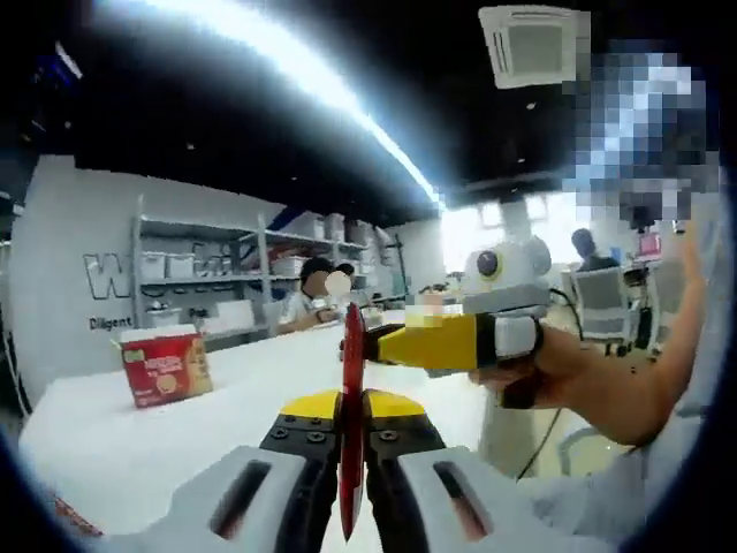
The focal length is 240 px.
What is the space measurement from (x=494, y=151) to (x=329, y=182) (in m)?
2.585

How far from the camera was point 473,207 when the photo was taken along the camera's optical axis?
468.8 cm

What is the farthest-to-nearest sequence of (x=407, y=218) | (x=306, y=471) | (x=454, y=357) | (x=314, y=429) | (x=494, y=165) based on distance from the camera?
1. (x=407, y=218)
2. (x=494, y=165)
3. (x=454, y=357)
4. (x=314, y=429)
5. (x=306, y=471)

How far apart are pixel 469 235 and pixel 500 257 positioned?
201.89 inches

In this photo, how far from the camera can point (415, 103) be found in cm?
194.1

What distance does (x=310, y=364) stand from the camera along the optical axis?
2.507ft

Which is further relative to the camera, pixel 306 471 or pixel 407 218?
pixel 407 218

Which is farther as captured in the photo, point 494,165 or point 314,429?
point 494,165

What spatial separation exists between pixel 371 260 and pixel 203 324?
145.96 inches

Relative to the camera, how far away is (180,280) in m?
1.751

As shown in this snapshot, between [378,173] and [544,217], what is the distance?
11.363 ft

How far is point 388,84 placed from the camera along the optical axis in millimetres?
1667

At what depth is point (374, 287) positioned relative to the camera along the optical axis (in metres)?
5.086

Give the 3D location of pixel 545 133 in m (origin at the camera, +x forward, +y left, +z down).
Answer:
(2.175, -2.571, -2.042)

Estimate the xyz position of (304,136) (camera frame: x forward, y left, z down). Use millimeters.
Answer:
(2293, 622, -1570)

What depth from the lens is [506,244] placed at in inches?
6.79

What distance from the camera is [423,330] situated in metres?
0.105
